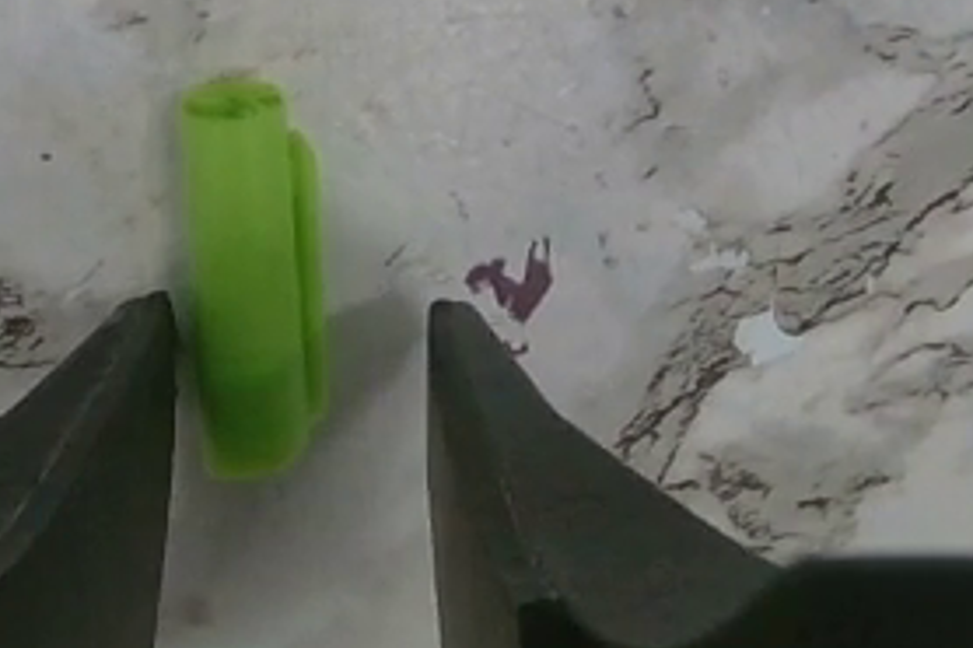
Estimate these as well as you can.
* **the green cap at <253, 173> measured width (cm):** 1.4
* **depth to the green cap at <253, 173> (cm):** 14.2
